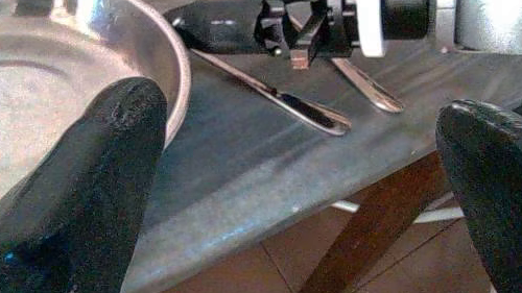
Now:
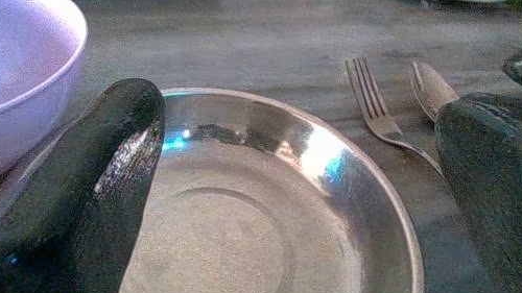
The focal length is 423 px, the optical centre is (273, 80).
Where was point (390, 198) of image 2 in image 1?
[169, 56]
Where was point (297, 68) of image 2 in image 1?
out of view
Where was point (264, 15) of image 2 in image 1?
out of view
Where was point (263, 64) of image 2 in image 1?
out of view
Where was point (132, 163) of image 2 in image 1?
on the gripper
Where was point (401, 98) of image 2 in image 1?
out of view
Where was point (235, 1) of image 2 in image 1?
out of view
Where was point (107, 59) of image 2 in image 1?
out of view
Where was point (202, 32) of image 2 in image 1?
out of view
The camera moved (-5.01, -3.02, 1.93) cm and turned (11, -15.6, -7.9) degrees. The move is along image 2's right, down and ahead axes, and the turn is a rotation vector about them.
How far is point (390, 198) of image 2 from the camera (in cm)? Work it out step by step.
Match in image 1: (169, 56)
Lens distortion: small
With the camera's turn undone = (169, 56) rotated by (-11, 15.6, 7.9) degrees = (285, 131)
Parallax in x = 285 - 390 = -105 px
Pixels from centre = 285 - 273 = 12 px
Depth = (focal length * move right - pixels from centre * move ahead) / parallax = (423 * (-5.01) - 12 * 1.93) / (-105) = (-2119.23 - 23.16) / (-105) = -2142.39 / (-105) = 20.4 cm
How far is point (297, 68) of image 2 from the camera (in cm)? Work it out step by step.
Match in image 1: out of view, so can't triangulate
Depth by eye: about 34.3 cm
